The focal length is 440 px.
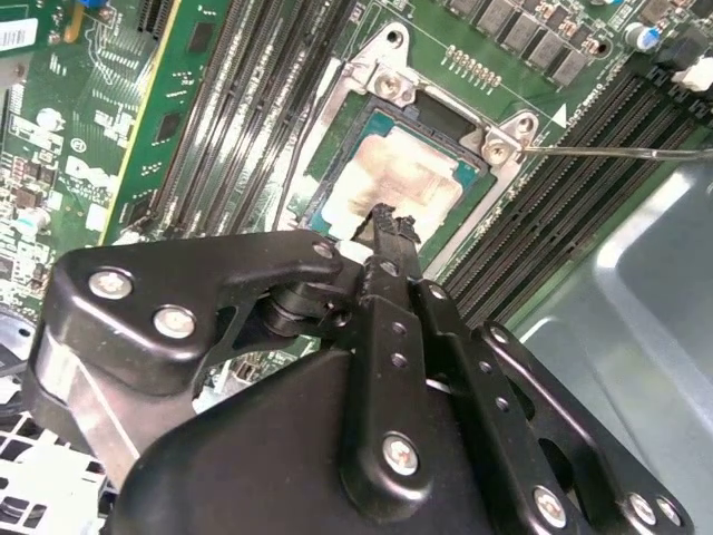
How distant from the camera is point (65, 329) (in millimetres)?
64

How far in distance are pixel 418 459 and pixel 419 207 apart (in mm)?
117

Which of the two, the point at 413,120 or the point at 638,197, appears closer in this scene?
the point at 413,120

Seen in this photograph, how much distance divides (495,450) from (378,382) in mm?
22

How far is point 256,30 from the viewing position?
5.51 inches

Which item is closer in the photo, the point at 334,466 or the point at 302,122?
the point at 334,466

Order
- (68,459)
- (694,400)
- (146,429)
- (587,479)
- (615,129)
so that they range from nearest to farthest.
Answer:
(146,429), (587,479), (694,400), (615,129), (68,459)

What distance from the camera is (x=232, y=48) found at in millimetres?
142

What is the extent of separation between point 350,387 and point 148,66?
0.432ft

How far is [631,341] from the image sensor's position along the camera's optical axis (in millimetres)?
159

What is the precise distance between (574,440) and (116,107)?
0.17 metres

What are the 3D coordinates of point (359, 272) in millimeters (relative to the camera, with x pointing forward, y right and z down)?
(124, 1, 2)

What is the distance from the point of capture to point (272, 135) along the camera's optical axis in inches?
6.26

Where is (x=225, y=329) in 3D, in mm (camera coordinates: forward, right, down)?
(94, -27, 14)

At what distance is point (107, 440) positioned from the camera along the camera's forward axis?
62 mm

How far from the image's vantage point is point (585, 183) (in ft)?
0.57

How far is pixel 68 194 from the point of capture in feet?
0.57

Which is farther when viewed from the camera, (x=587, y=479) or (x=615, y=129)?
(x=615, y=129)

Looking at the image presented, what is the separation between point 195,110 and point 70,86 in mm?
43

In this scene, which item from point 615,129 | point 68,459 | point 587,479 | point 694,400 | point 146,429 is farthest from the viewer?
point 68,459

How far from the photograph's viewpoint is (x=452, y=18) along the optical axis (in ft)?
0.46

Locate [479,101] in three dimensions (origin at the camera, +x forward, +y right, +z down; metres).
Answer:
(0.154, 0.044, -0.057)

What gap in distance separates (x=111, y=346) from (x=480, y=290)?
16.1 cm
